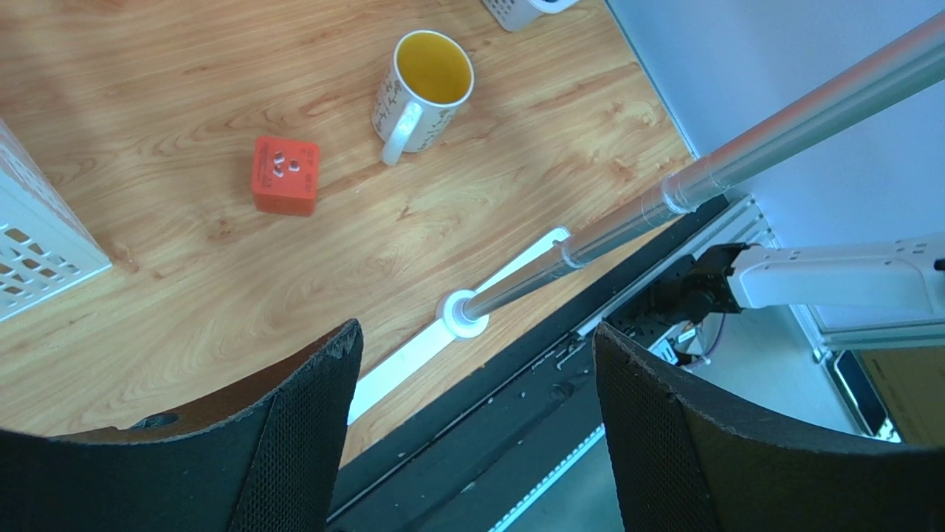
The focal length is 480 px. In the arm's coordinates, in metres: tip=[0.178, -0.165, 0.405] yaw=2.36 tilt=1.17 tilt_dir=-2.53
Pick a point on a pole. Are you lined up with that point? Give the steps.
Pole: pixel (904, 69)
Spot straight below the gripper: (328, 377)
Gap right in the image: about 0.120 m
Gap up in the image: about 0.085 m
Image right, in the arm's axes = (cos(yaw), sin(yaw)) = (cos(2.36), sin(2.36)) = (-0.710, 0.704)
Image up, in the arm's axes = (-sin(yaw), cos(yaw)) = (-0.704, -0.710)
Move = gap right * image right + gap up * image up = 0.120 * (-0.710, 0.704) + 0.085 * (-0.704, -0.710) = (-0.145, 0.024) m
Goal = tip + move = (0.178, -0.165) + (-0.145, 0.024) = (0.033, -0.141) m
Distance to move = sqrt((-0.145)^2 + 0.024^2) = 0.147 m
Lined up (within 0.02 m)? 0.147 >= 0.02, so no
